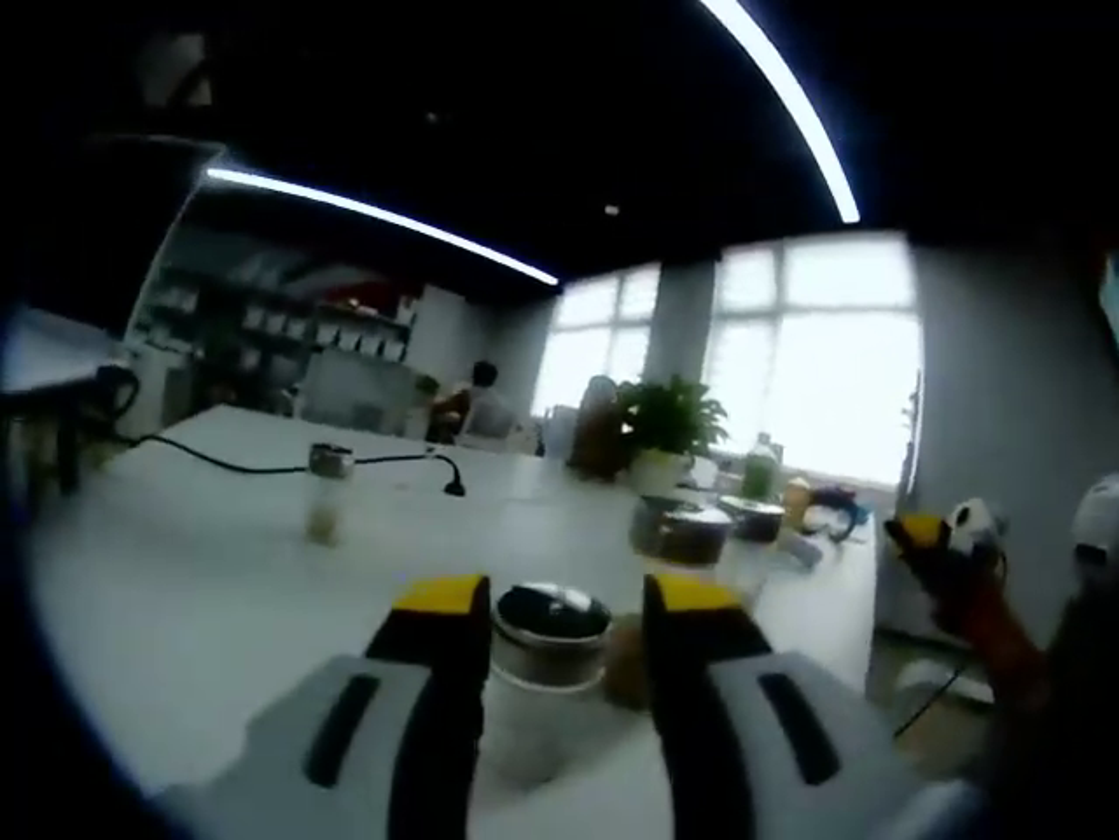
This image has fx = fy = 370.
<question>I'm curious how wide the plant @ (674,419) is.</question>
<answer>I'd say 0.311 m.</answer>
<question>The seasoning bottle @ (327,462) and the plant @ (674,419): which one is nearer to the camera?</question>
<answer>The seasoning bottle is nearer.</answer>
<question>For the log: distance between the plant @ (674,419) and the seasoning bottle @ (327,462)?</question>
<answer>About 0.931 m.</answer>
